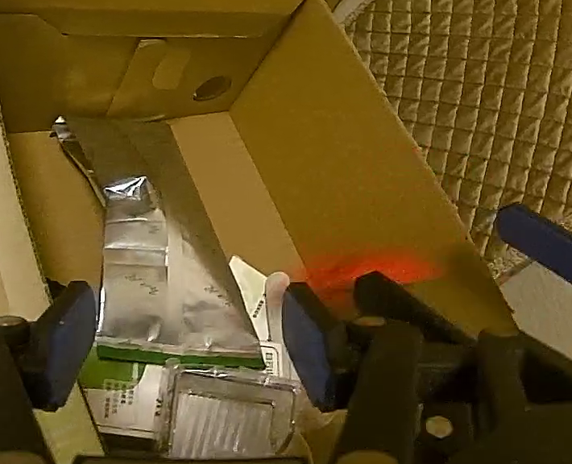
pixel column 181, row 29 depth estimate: 32 centimeters
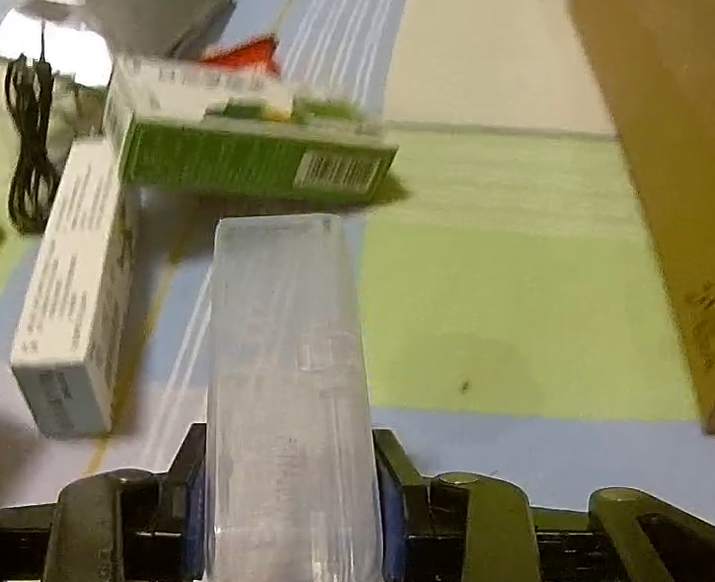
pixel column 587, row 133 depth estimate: 37 centimeters
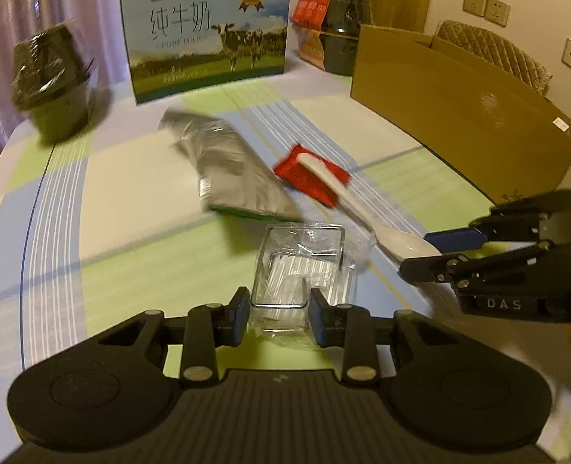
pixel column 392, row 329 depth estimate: 9 centimeters
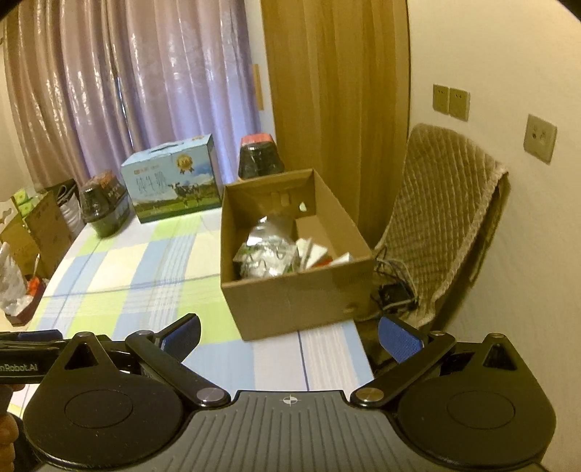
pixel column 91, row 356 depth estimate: 6 centimeters
